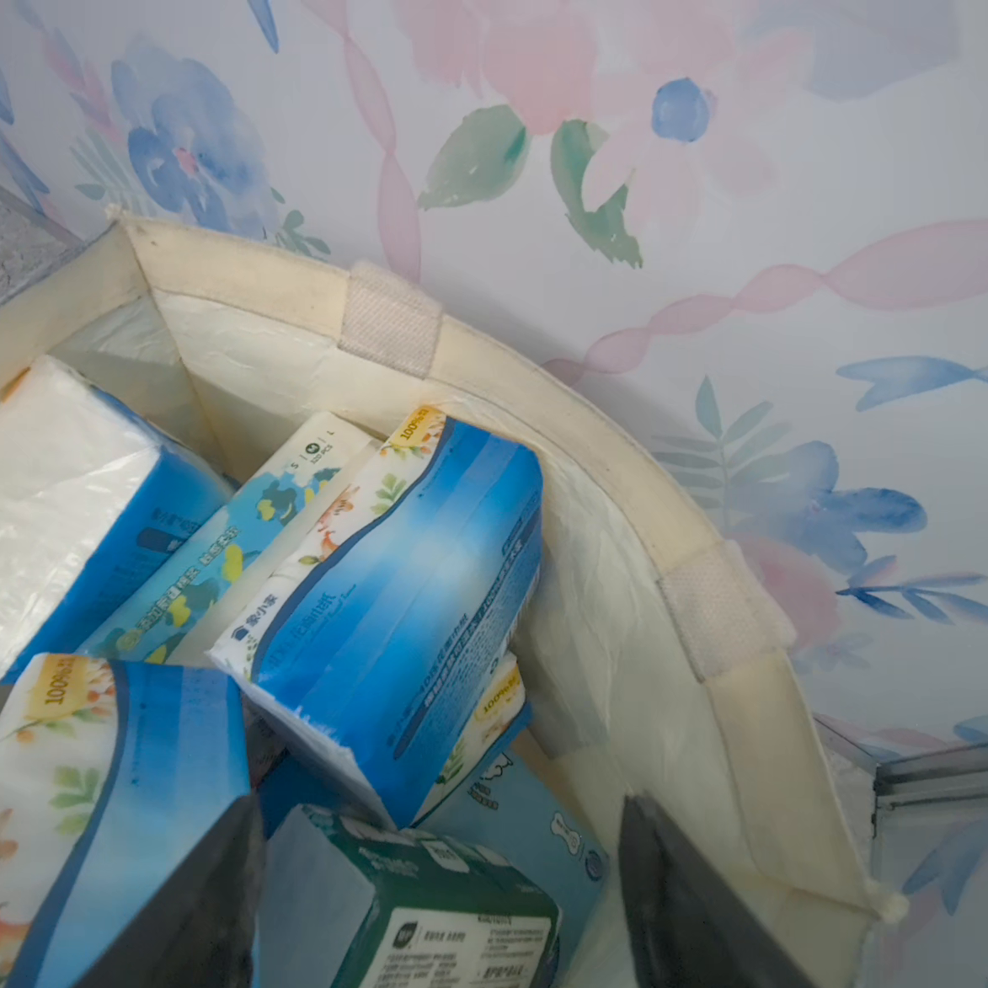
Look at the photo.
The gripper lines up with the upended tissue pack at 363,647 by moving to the left.
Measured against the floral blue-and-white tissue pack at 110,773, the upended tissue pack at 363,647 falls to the right in the image.
